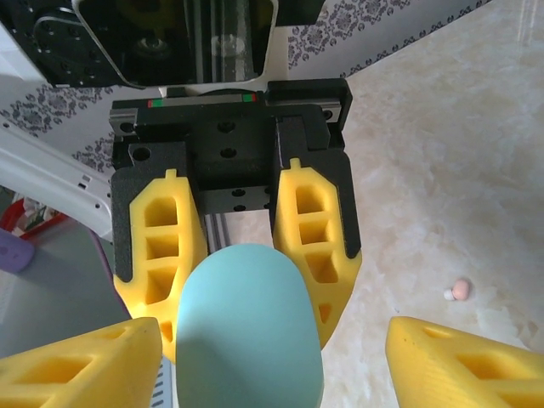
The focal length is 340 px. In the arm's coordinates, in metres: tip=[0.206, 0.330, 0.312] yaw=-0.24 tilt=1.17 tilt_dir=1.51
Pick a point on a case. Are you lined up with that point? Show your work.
Case: pixel (247, 332)
Where the gripper would land if lowered straight down: (274, 333)
Offset right in the image ≈ -0.005 m
Offset up in the image ≈ -0.001 m
Image right, in the arm's axes = (cos(yaw), sin(yaw)) = (cos(-0.24), sin(-0.24)) = (0.971, -0.238)
Image up, in the arm's axes = (-sin(yaw), cos(yaw)) = (0.238, 0.971)
Move = offset right × image right + offset up × image up = -0.005 × (0.971, -0.238) + (-0.001) × (0.238, 0.971) = (-0.005, 0.000) m
Goal = tip + move = (0.206, 0.330) + (-0.005, 0.000) = (0.201, 0.330) m
Length of the move = √((-0.005)² + 0.000²) = 0.005 m
Lined up (within 0.02 m)? 0.005 < 0.02, so yes
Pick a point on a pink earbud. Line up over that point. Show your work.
Pink earbud: pixel (459, 290)
Where the gripper would land if lowered straight down: (274, 333)
Offset right in the image ≈ 0.091 m
Offset up in the image ≈ 0.119 m
Image right, in the arm's axes = (cos(yaw), sin(yaw)) = (cos(-0.24), sin(-0.24)) = (0.971, -0.238)
Image up, in the arm's axes = (-sin(yaw), cos(yaw)) = (0.238, 0.971)
Move = offset right × image right + offset up × image up = 0.091 × (0.971, -0.238) + 0.119 × (0.238, 0.971) = (0.117, 0.094) m
Goal = tip + move = (0.206, 0.330) + (0.117, 0.094) = (0.323, 0.424) m
Length of the move = √(0.117² + 0.094²) = 0.150 m
Lined up before moving (within 0.02 m)? 0.150 ≥ 0.02, so no
